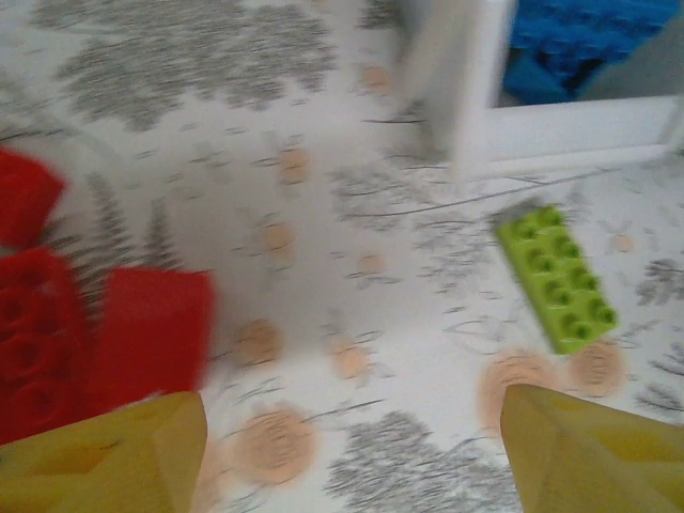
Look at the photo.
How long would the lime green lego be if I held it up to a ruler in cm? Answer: From one end to the other, the lime green lego is roughly 6.1 cm.
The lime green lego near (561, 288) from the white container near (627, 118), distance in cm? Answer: The distance separating the lime green lego near (561, 288) and the white container near (627, 118) is roughly 7.6 cm.
